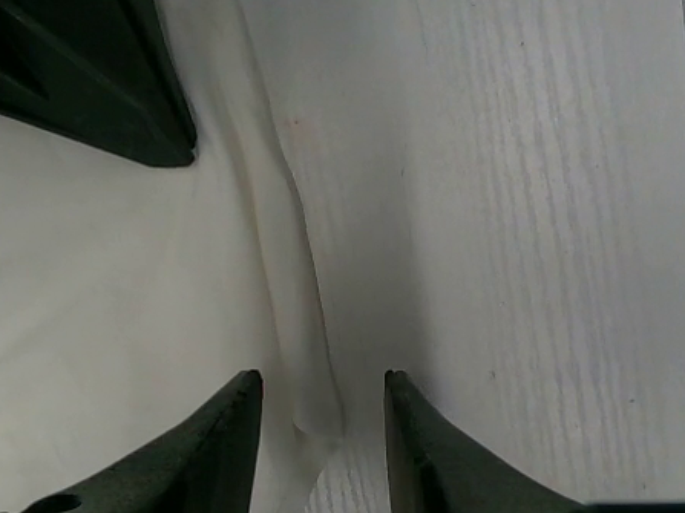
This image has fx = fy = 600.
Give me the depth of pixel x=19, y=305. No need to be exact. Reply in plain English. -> Relative to the camera, pixel x=19, y=305 sits at a depth of 7 in.
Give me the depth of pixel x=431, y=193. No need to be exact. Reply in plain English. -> Relative to the camera, pixel x=431, y=193 sits at a depth of 6 in.
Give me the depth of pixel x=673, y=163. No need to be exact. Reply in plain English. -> Relative to the camera, pixel x=673, y=163 sits at a depth of 6 in.
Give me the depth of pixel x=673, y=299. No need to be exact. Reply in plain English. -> Relative to the camera, pixel x=673, y=299 sits at a depth of 6 in.
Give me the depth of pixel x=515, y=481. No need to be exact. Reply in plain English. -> Relative to the camera, pixel x=515, y=481 sits at a depth of 3 in.
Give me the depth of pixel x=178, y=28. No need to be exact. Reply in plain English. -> Relative to the camera, pixel x=178, y=28 sits at a depth of 6 in.
